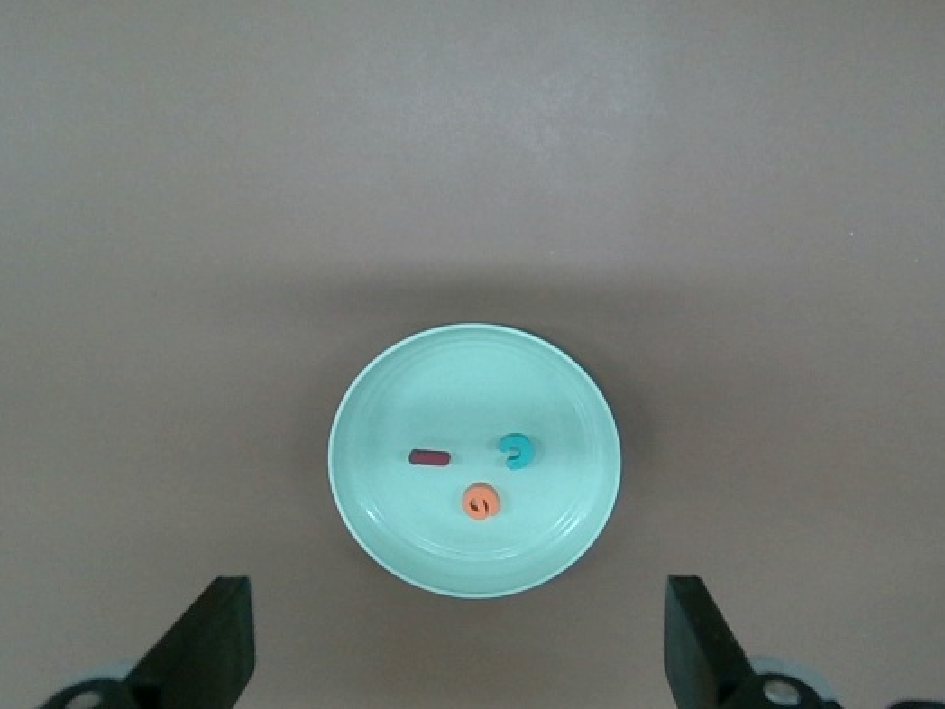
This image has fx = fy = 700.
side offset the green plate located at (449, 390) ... left: 3 centimetres
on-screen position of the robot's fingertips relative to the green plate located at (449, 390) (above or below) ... below
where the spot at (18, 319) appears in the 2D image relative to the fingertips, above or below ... above
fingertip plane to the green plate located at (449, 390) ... 32 centimetres
